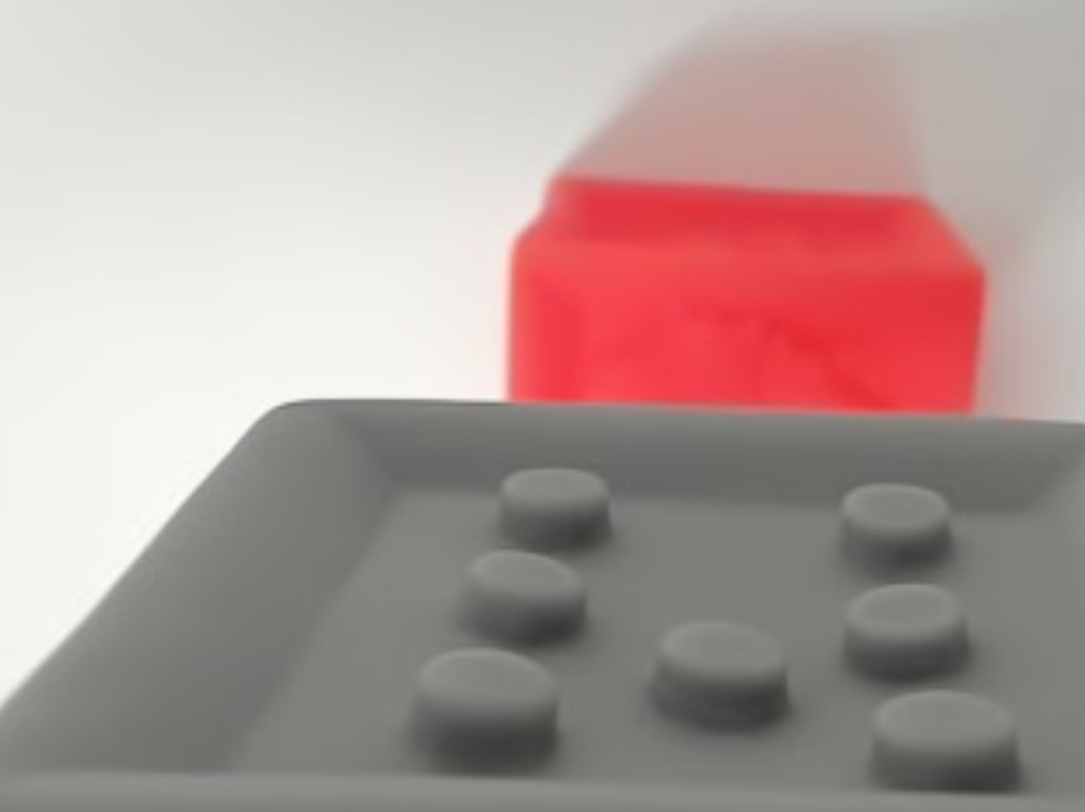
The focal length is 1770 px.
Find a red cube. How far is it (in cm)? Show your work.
Pixel: (656, 288)
Edge pixels: (512, 286), (980, 300)
Apparent span = √((980 - 512)² + (300 - 286)²) = 468 px
True span ≈ 5.3 cm
Depth = focal length · true span / apparent span = 1770 · 5.3 / 468 = 20.0 cm
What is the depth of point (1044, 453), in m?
0.106
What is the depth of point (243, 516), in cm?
9.3
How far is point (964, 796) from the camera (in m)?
0.072
